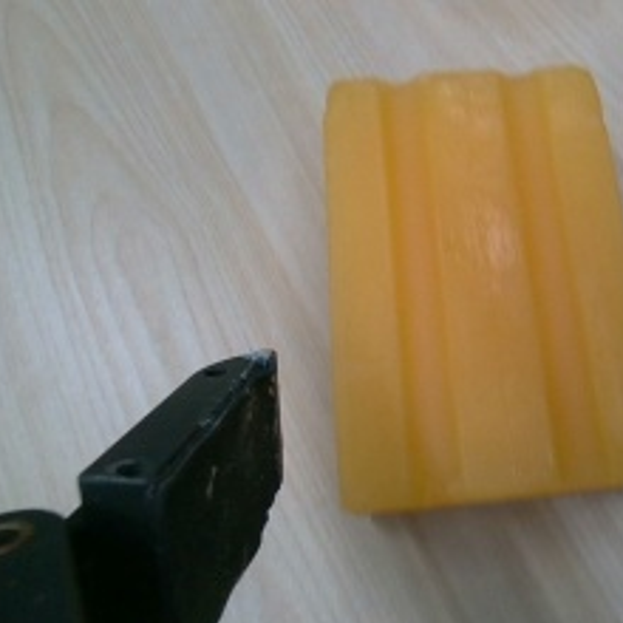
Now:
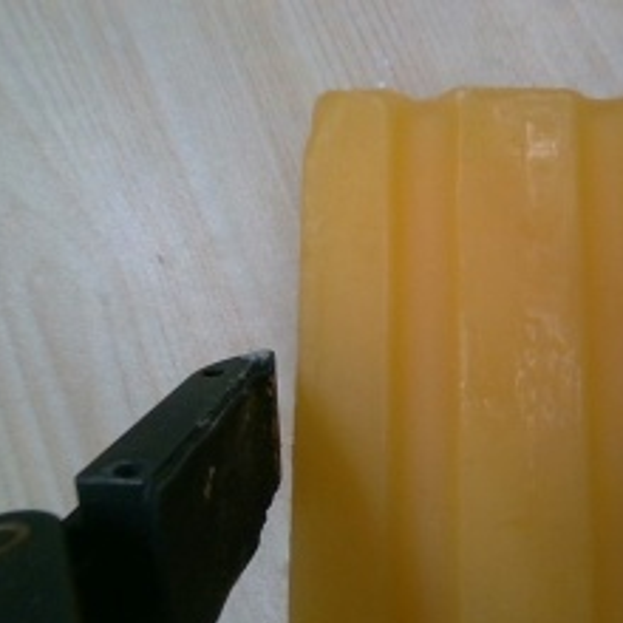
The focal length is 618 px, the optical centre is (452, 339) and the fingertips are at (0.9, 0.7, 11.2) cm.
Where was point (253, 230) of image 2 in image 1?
[286, 211]
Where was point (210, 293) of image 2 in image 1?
[261, 259]
